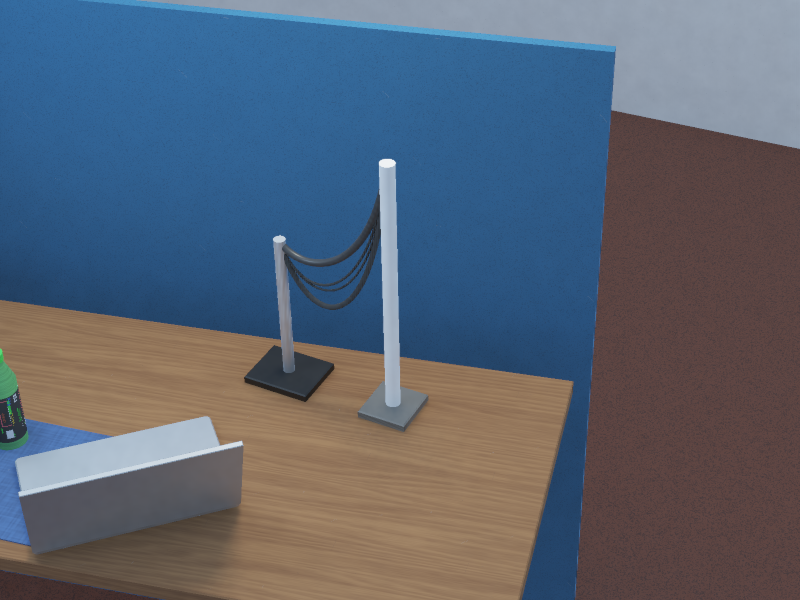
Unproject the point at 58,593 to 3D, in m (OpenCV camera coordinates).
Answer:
(-0.749, 0.644, 3.333)

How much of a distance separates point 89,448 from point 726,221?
2632 mm

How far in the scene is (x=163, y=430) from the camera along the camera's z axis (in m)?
2.36

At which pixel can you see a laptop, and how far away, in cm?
(127, 487), 207.5 cm

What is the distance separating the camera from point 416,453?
7.640 ft

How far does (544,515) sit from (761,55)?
2.31 metres

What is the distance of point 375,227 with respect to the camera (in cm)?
222.0

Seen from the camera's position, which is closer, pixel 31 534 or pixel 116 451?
pixel 31 534

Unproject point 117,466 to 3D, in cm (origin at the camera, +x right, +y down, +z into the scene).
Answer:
(-42.7, 25.1, 229.5)

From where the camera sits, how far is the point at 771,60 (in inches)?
184.76

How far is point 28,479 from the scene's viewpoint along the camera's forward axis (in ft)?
7.46

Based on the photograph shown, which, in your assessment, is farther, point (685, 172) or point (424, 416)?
point (685, 172)

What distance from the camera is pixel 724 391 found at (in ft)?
12.64

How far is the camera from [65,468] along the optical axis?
229.3cm

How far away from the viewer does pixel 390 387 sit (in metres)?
2.37

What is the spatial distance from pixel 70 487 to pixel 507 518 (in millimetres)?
628

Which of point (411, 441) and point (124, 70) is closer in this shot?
point (411, 441)

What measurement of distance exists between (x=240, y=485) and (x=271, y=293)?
620 mm
